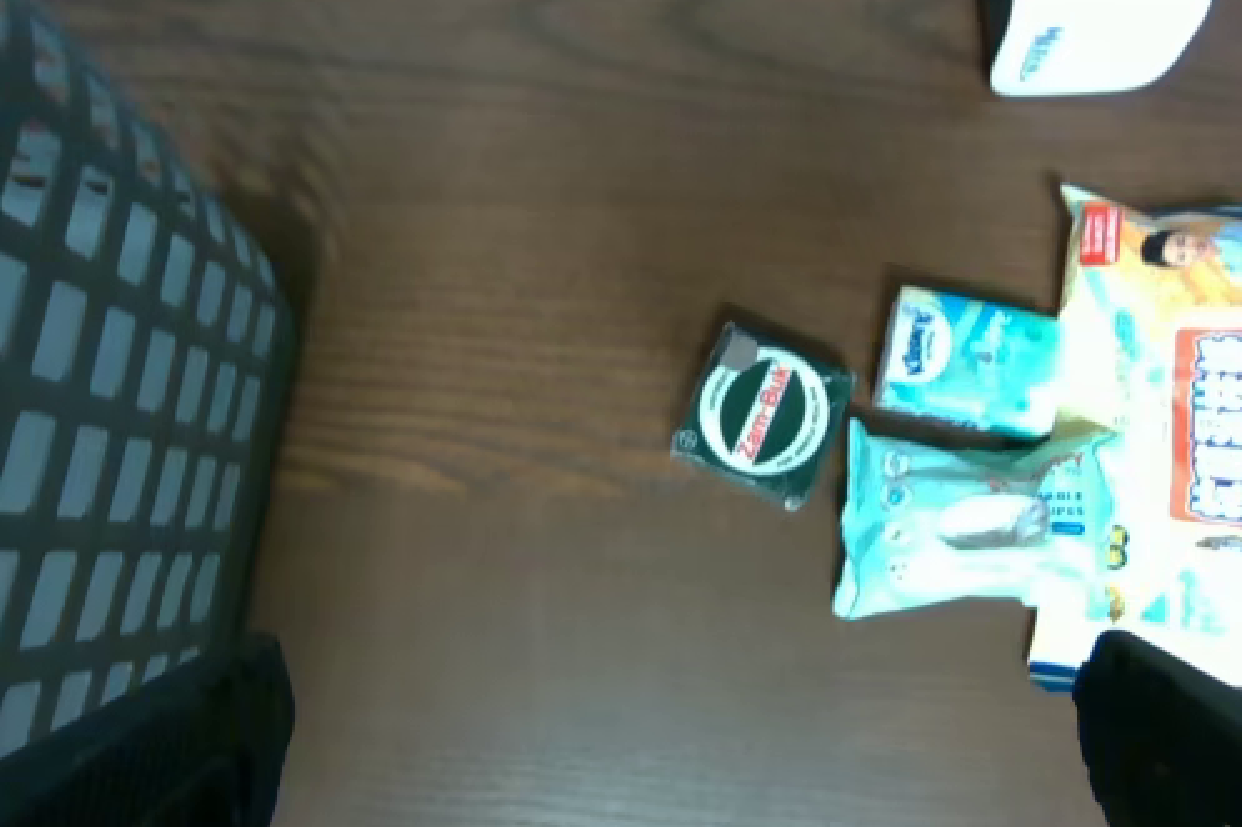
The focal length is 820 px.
What does the round label at (760, 406) measure across?
(1) 0.010 meters
(2) 0.055 meters
(3) 0.031 meters
(4) 0.018 meters

(2)

